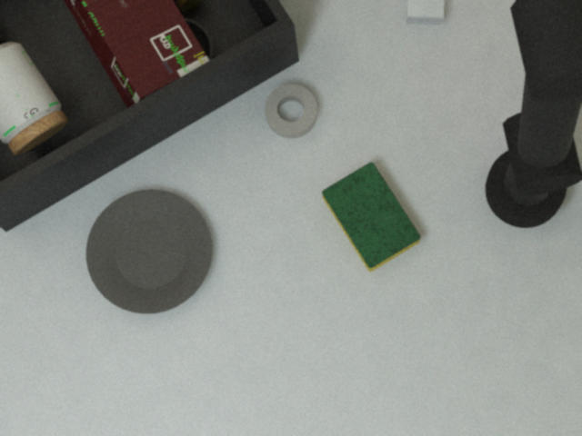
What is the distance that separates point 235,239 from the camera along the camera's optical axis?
5.166 feet

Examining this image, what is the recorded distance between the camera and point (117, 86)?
1556 mm

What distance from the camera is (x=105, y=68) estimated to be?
1561 mm

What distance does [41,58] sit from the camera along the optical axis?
5.363 feet

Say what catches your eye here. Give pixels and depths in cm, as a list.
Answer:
- block (425, 12): 160.2 cm
- plate (148, 252): 157.2 cm

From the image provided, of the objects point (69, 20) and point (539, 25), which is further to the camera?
point (69, 20)

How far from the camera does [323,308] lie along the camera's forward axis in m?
1.55

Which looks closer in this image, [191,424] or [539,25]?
[539,25]

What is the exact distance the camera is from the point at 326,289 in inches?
61.25

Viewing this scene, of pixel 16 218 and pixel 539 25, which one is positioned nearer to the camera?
pixel 539 25

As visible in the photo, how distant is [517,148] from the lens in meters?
1.39

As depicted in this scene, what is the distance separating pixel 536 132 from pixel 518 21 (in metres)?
0.20

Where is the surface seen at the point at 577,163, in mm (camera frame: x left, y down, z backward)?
(-292, -55, -1383)

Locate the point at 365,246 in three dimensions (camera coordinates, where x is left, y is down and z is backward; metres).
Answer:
(-0.084, 0.032, -1.537)

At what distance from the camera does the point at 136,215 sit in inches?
62.17

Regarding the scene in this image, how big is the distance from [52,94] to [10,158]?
131mm

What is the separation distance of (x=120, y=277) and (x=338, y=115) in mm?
318

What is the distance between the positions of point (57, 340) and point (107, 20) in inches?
14.51
